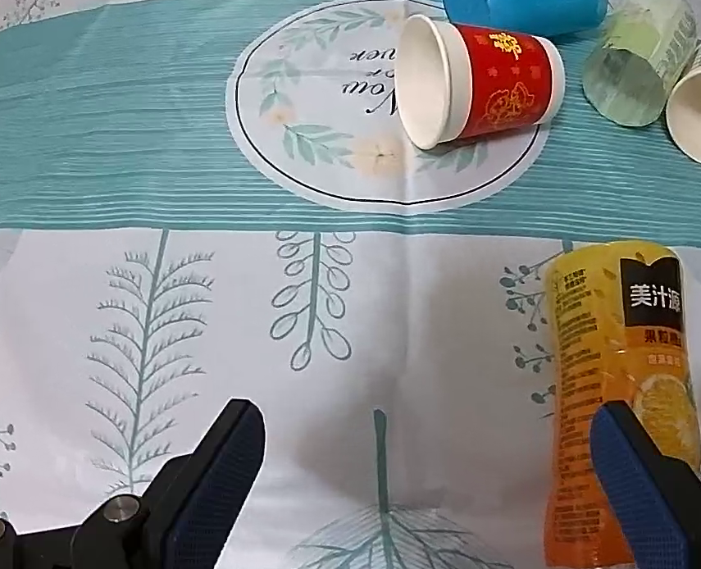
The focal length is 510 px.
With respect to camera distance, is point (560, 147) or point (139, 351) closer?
point (139, 351)

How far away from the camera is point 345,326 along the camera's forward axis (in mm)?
223

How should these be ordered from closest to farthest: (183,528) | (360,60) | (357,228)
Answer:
1. (183,528)
2. (357,228)
3. (360,60)

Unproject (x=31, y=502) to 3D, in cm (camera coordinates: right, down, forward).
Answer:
(-15.4, 10.1, 18.7)

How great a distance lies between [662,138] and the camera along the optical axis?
0.274 meters

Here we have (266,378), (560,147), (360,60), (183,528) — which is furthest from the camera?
(360,60)

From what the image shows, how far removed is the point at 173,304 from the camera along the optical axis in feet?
0.753

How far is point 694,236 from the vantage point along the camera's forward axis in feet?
0.789

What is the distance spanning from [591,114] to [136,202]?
277 mm

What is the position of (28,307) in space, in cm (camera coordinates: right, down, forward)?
(-17.4, 1.2, 23.1)

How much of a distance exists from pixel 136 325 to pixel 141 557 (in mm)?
172

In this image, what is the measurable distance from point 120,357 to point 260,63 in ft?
0.655

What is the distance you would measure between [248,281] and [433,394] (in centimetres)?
9.9

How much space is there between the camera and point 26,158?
0.277m

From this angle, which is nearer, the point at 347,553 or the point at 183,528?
the point at 183,528

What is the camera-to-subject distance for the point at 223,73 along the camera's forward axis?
30.0cm

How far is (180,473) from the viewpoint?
88mm

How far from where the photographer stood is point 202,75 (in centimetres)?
30.0

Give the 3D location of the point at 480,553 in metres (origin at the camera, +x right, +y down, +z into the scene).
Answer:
(0.049, 0.108, 0.178)

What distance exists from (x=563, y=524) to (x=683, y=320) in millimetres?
91

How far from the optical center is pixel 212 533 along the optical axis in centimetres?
8.5

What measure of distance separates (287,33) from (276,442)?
263 mm

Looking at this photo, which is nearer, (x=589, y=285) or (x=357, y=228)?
(x=589, y=285)
